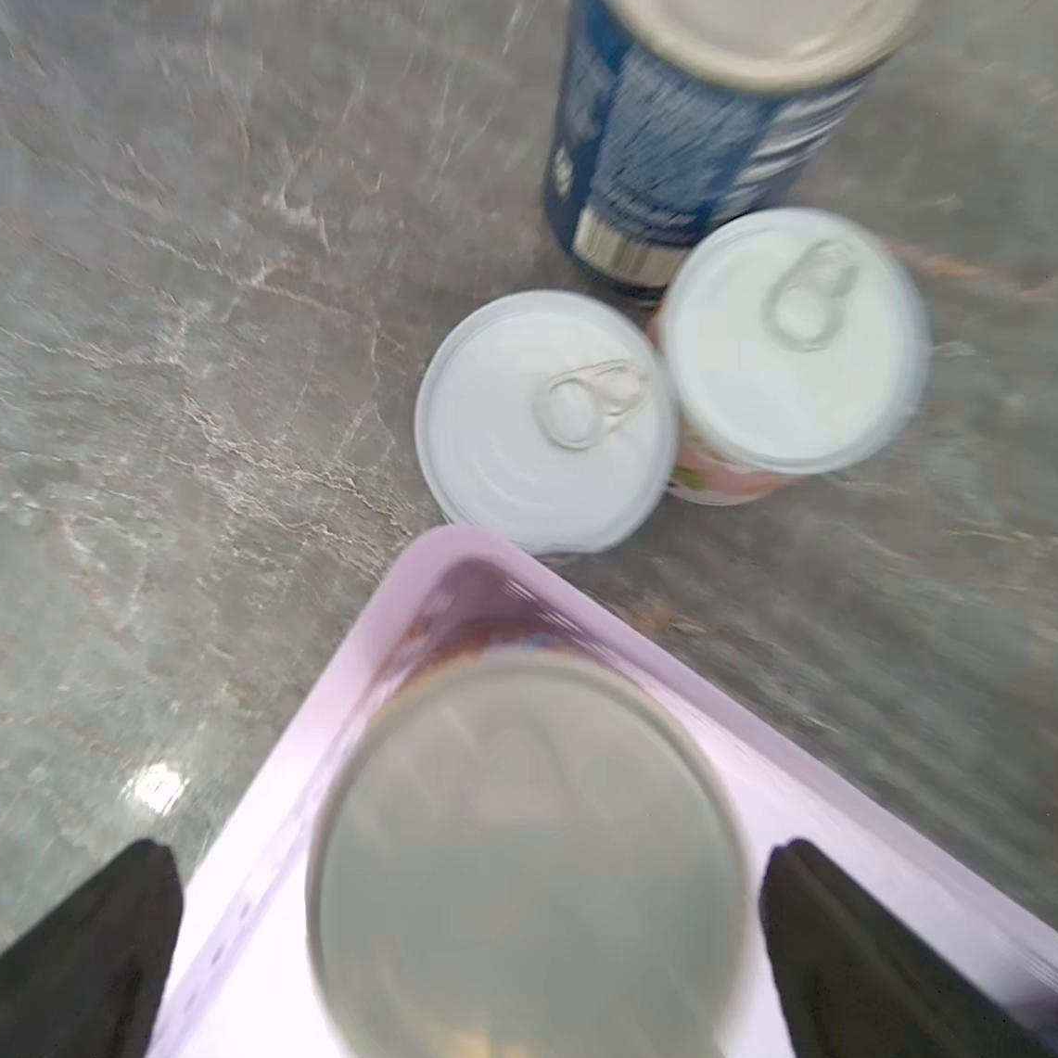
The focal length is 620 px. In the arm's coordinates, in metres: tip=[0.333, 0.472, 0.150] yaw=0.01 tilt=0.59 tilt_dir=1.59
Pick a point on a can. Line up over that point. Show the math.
Can: at (790, 326)
Where the gripper would land: (467, 883)
Gap right in the picture ≈ 0.090 m
Gap up in the picture ≈ 0.113 m
Picture right, in the arm's axes = (cos(yaw), sin(yaw)) = (cos(0.01), sin(0.01)) = (1.000, 0.010)
Picture up, in the arm's axes = (-sin(yaw), cos(yaw)) = (-0.010, 1.000)
Move = gap right × picture right + gap up × picture up = 0.090 × (1.000, 0.010) + 0.113 × (-0.010, 1.000) = (0.089, 0.114) m
New position = tip + move = (0.333, 0.472) + (0.089, 0.114) = (0.422, 0.586) m
Length of the move = √(0.089² + 0.114²) = 0.145 m
Already lined up (within 0.02 m)? 0.145 ≥ 0.02, so no
